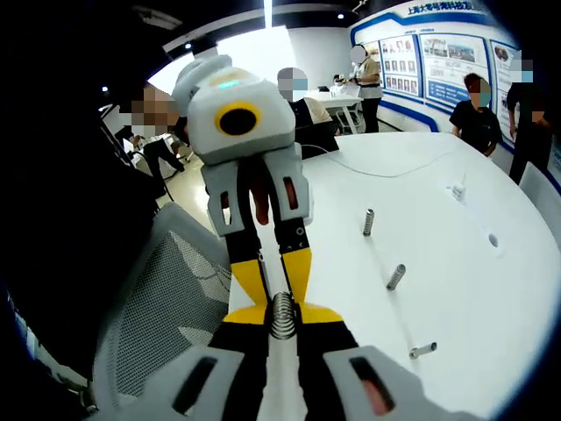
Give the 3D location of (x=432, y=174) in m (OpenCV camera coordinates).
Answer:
(0.460, -0.132, 0.425)

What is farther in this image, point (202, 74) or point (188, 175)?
point (188, 175)

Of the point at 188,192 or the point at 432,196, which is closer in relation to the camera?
the point at 432,196

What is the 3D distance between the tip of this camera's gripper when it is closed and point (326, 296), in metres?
0.159

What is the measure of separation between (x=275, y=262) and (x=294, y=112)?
3.478 ft

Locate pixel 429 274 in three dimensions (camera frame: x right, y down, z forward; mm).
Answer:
(247, 98, 232)

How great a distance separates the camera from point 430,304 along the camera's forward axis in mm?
196

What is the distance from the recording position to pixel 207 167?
140 millimetres

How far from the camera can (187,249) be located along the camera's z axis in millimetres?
297

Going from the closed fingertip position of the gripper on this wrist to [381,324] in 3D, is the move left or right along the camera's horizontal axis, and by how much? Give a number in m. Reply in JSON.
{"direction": "right", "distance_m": 0.134}

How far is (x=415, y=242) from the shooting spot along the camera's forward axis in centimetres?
28.7

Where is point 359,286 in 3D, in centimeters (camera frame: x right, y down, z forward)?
(11.9, 10.8, 25.8)

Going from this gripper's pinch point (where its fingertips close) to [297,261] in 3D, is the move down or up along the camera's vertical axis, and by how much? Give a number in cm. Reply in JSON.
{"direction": "up", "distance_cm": 3.2}

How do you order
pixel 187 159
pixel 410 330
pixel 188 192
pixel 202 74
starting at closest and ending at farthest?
pixel 202 74 < pixel 410 330 < pixel 188 192 < pixel 187 159

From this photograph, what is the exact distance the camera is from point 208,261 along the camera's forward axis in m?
0.330

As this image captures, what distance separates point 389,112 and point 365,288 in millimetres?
3731

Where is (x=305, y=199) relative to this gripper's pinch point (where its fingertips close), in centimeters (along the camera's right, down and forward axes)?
(1.1, -7.5, 0.7)

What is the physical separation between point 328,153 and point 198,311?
2.020 feet

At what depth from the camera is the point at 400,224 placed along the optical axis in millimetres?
327

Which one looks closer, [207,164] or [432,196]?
[207,164]

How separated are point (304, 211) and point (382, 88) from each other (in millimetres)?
3995

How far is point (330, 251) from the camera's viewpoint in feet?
1.054

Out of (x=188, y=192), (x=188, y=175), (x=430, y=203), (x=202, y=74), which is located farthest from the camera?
(x=188, y=175)

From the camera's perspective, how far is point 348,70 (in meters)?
3.300

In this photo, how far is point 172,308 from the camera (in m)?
0.229

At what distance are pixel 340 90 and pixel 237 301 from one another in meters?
2.838
